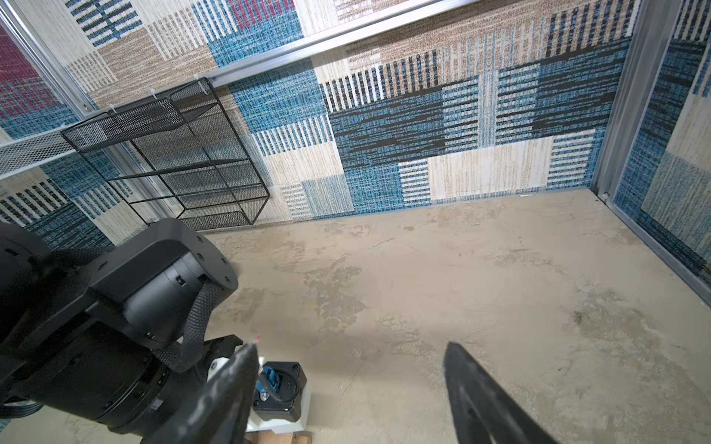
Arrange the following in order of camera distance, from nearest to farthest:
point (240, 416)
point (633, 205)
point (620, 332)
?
point (240, 416) < point (620, 332) < point (633, 205)

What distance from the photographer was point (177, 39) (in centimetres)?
53.4

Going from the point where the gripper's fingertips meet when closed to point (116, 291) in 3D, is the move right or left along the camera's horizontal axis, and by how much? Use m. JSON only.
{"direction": "left", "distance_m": 0.141}

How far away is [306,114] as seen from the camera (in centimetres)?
59.0

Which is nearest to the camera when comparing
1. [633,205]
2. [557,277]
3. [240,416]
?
[240,416]

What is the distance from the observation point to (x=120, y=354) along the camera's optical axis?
166 mm

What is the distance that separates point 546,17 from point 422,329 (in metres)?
0.530

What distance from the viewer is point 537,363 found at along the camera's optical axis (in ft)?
1.032

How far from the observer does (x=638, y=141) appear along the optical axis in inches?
18.03

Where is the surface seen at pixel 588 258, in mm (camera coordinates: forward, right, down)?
(405, 384, 60)

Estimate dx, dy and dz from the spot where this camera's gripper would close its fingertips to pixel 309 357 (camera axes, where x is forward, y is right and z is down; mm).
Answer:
(308, -67, 158)

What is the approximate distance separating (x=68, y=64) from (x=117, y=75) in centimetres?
12.7

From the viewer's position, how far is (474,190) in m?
0.617

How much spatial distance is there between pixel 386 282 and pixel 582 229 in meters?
0.364

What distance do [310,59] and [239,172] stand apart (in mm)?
352

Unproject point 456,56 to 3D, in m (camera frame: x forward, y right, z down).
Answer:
(0.478, 0.199, -0.290)

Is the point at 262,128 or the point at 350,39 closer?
the point at 350,39

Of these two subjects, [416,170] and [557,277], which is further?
[416,170]

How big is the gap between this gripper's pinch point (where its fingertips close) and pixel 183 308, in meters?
0.134

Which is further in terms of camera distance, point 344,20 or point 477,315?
point 344,20

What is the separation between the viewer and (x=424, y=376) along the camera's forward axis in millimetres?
338

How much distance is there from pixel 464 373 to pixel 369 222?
559mm

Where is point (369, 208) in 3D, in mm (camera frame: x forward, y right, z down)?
(700, 48, -28)

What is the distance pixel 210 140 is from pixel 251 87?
0.194 metres

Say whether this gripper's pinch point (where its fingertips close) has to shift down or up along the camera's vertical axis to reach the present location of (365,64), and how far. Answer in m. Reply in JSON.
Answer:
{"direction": "up", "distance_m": 0.345}

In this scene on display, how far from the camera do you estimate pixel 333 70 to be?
1.725 feet

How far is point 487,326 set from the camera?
36.5cm
